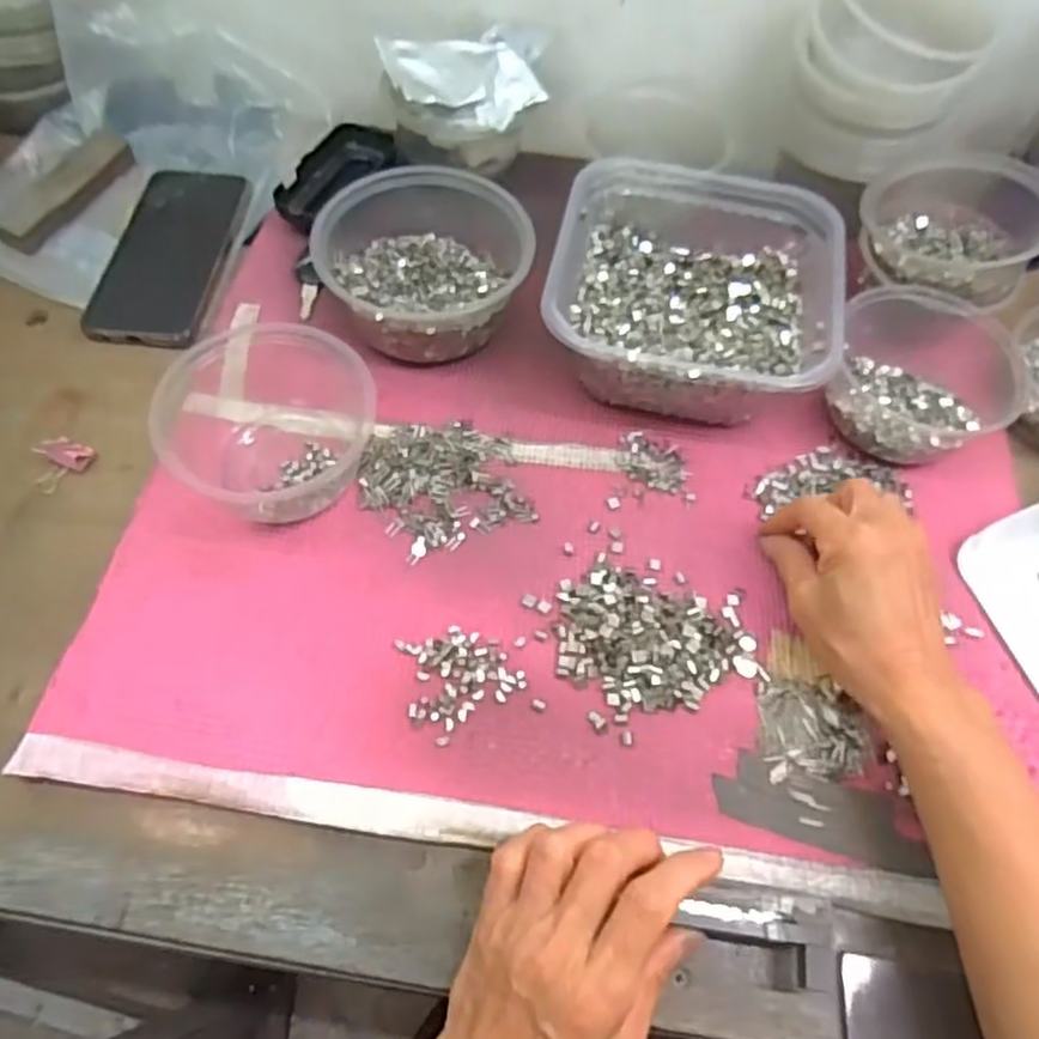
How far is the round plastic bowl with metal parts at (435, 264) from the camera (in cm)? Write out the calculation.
Edges: (309, 250), (535, 250)
Physical size ≈ 14.9 cm
Apparent size = 535 − 309 = 226 px
Focal length ≈ 800 px
Depth = focal length × physical size ÷ apparent size = 800 × 14.9 ÷ 226 = 52.7 cm
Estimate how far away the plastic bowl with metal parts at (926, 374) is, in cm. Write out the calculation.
Edges: (824, 390), (1027, 391)
Physical size ≈ 12.8 cm
Apparent size = √((1027 − 824)² + (391 − 390)²) = 203 px
Depth = focal length × physical size ÷ apparent size = 800 × 12.8 ÷ 203 = 50.4 cm
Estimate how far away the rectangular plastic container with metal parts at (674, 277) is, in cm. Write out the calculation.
Edges: (541, 294), (844, 294)
Physical size ≈ 19.5 cm
Apparent size = 844 − 541 = 303 px
Depth = focal length × physical size ÷ apparent size = 800 × 19.5 ÷ 303 = 51.5 cm
